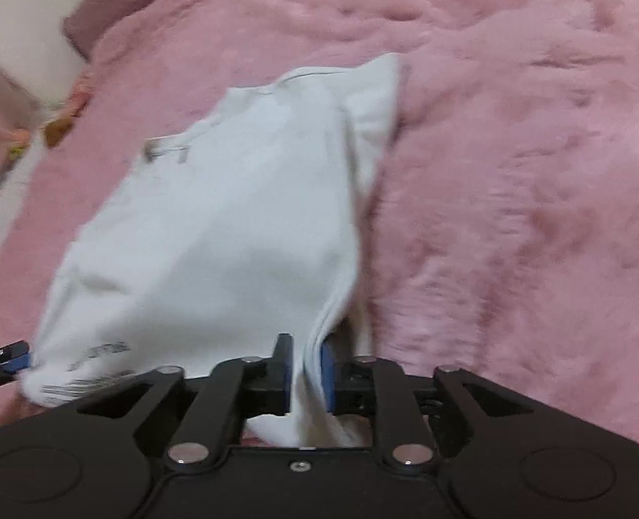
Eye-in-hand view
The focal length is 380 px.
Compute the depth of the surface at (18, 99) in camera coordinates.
approx. 127.1 cm
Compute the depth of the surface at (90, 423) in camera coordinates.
approx. 5.9 cm
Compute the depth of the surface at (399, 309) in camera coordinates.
approx. 15.7 cm
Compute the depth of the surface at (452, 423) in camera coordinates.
approx. 7.2 cm
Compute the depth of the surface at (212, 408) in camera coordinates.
approx. 7.2 cm
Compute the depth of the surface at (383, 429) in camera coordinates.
approx. 6.6 cm
